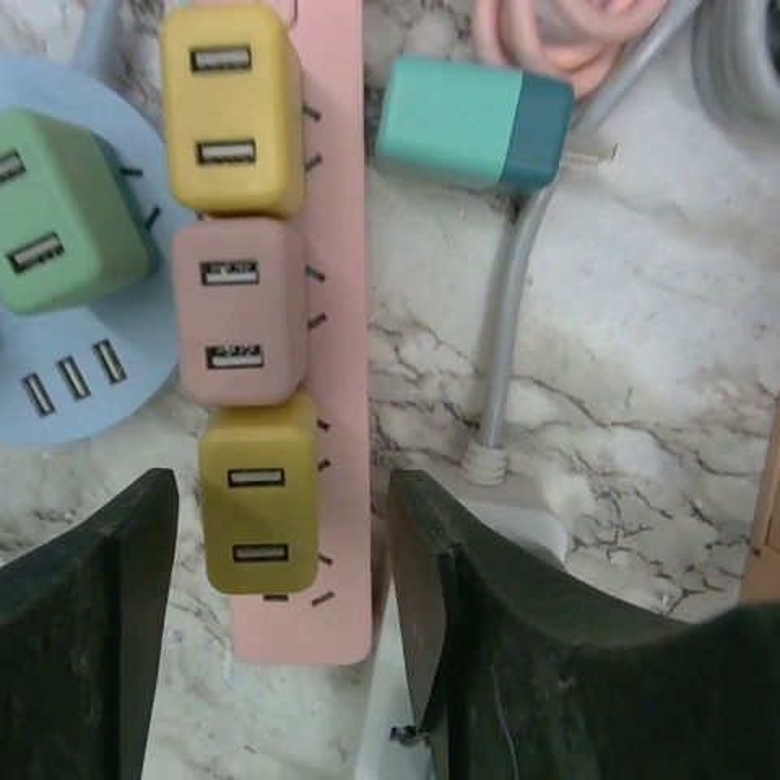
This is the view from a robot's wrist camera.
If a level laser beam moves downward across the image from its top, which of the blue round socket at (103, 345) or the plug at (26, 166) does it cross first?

the plug

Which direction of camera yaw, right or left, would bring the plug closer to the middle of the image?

left

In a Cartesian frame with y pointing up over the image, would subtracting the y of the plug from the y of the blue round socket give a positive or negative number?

negative

